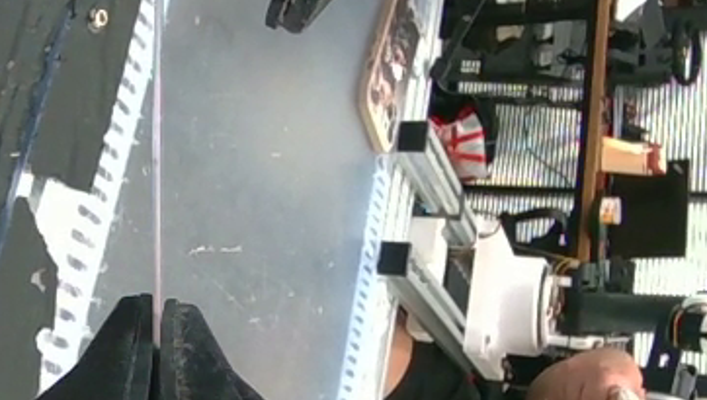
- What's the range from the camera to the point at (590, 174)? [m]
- 2.859 meters.
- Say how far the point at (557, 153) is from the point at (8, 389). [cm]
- 335.2 centimeters.
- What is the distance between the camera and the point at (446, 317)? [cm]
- 85.2 centimeters.
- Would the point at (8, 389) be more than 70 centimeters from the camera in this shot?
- Nope.
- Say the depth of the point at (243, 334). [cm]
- 49.8 centimeters.
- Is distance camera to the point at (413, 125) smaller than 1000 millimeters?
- Yep.
